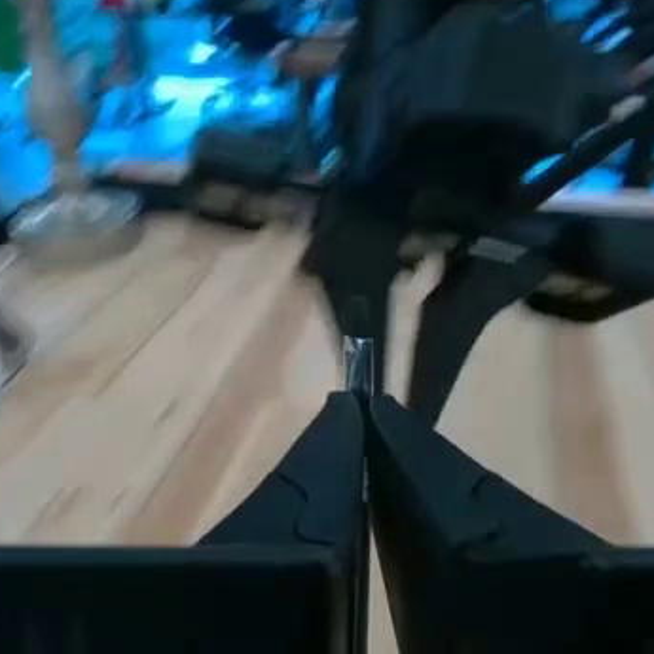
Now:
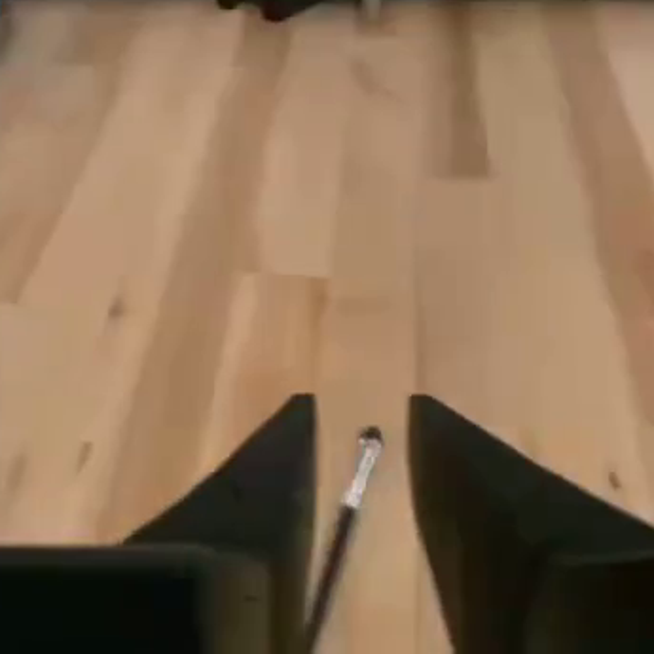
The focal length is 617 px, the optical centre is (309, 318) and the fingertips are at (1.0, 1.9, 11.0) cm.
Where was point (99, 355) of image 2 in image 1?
[146, 439]
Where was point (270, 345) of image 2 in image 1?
[274, 446]
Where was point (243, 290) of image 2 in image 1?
[265, 410]
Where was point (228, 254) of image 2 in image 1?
[258, 387]
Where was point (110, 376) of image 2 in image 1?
[151, 453]
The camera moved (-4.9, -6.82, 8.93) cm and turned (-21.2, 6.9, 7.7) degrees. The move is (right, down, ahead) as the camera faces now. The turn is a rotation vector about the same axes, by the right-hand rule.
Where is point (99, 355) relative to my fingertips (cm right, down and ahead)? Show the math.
Match in image 1: (146, 439)
Lens distortion: small
Without the rotation = (146, 439) rotated by (21.2, -6.9, -7.7) degrees = (68, 235)
Shift in y = 235 - 355 = -120 px
Pixels from centre = 235 - 318 = -83 px
Depth = (focal length * move down - pixels from centre * move ahead) / shift = (617 * (-6.82) - (-83) * 8.93) / (-120) = (-4207.94 - (-741.19)) / (-120) = -3466.75 / (-120) = 28.9 cm
Right of the camera = (x - centre x) * depth / focal length = (99 - 309) * 28.9 / 617 = -9.8 cm
Down from the camera = (y - centre y) * depth / focal length = (355 - 318) * 28.9 / 617 = 1.7 cm
From the fingertips = (right, down, depth) - fingertips = (-9.8, 1.7, 28.9) - (1.0, 1.9, 11.0) = (-10.8, -0.2, 17.9) cm
Between the fingers? no
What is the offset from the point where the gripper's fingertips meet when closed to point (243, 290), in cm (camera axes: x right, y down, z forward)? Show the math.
Match in image 1: (265, 410)
Lens distortion: small
Without the rotation = (265, 410) rotated by (21.2, -6.9, -7.7) degrees = (185, 189)
Shift in y = 189 - 290 = -101 px
Pixels from centre = 189 - 318 = -129 px
Depth = (focal length * move down - pixels from centre * move ahead) / shift = (617 * (-6.82) - (-129) * 8.93) / (-101) = (-4207.94 - (-1151.97)) / (-101) = -3055.97 / (-101) = 30.3 cm
Right of the camera = (x - centre x) * depth / focal length = (243 - 309) * 30.3 / 617 = -3.2 cm
Down from the camera = (y - centre y) * depth / focal length = (290 - 318) * 30.3 / 617 = -1.4 cm
From the fingertips = (right, down, depth) - fingertips = (-3.2, -1.4, 30.3) - (1.0, 1.9, 11.0) = (-4.2, -3.3, 19.3) cm
Between the fingers? no
